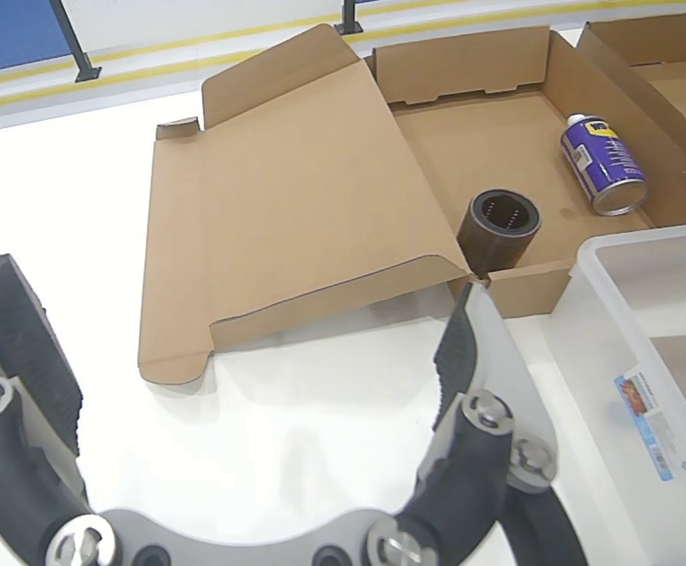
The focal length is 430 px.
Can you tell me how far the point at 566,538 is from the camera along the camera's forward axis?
0.272ft

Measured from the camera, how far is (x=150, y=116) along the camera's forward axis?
54.0cm

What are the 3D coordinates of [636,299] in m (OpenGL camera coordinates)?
(0.227, -0.012, -0.389)

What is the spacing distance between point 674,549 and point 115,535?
12.91 inches

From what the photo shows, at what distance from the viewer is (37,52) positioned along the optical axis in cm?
197.6

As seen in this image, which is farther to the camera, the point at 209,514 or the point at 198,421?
the point at 198,421

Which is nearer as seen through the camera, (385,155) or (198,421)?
(198,421)

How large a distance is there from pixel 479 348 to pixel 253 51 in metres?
2.410

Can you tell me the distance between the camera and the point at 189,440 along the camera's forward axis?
313 millimetres

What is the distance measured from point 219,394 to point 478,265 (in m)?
0.229

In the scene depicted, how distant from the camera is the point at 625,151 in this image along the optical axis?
0.439 metres

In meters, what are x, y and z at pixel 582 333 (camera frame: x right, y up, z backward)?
(0.155, -0.032, -0.323)

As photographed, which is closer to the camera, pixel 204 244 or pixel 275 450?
pixel 275 450

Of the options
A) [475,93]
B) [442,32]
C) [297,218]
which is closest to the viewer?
[297,218]

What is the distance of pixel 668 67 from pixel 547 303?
1.467 ft

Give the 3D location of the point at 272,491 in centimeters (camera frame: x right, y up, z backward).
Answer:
(-4.8, -14.4, -30.0)

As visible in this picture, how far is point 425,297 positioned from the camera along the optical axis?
15.58 inches

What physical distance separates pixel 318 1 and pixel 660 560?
2522 mm

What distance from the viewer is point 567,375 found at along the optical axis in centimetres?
35.9

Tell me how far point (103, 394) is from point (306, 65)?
412 mm

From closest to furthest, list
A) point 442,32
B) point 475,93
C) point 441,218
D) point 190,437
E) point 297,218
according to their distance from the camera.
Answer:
point 190,437, point 441,218, point 297,218, point 475,93, point 442,32

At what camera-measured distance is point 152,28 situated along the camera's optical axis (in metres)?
2.069

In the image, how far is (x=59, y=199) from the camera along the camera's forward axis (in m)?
0.448
